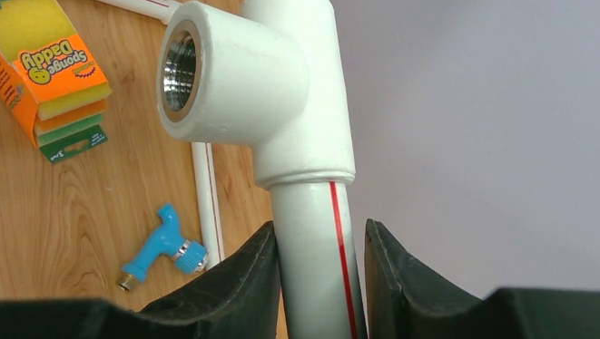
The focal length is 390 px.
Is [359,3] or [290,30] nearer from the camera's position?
[290,30]

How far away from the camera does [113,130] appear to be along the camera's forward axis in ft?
1.560

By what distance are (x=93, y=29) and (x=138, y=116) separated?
113mm

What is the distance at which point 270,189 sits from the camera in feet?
0.403

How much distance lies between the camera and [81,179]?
438 millimetres

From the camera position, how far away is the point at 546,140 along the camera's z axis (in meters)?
0.433

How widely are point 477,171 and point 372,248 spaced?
430 mm

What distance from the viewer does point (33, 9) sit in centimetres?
38.3

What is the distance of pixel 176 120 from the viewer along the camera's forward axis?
10.9cm

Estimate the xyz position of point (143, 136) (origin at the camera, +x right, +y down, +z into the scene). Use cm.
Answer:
(-19.5, -4.1, 50.0)

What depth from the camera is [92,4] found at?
494mm

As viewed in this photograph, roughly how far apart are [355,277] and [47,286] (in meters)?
0.392

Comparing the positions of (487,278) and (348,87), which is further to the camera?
(348,87)

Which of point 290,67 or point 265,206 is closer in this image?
point 290,67

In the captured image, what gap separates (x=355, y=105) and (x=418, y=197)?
171mm

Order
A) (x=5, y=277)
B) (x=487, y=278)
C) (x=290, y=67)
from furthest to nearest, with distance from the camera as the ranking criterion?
(x=487, y=278)
(x=5, y=277)
(x=290, y=67)

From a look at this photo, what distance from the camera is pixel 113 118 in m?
0.478

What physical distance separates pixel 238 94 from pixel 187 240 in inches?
16.13

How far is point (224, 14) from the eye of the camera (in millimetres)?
106

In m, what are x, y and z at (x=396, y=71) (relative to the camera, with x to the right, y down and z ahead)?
(0.138, -0.140, 0.552)

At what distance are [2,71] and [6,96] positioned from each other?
0.026 meters

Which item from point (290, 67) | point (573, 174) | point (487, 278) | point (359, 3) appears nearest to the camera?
point (290, 67)

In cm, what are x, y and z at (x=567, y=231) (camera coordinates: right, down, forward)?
(30.9, 7.2, 42.6)
